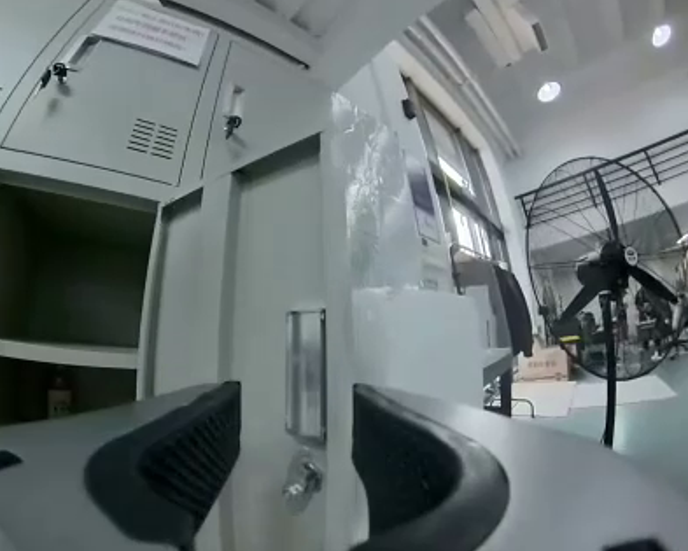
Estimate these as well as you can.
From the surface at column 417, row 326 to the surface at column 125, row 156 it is 60 cm.
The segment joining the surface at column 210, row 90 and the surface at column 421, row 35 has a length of 447 cm.
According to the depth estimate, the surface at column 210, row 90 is 37 cm from the camera.
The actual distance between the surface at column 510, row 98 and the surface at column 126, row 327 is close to 662 cm.
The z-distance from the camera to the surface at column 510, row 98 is 439 cm.
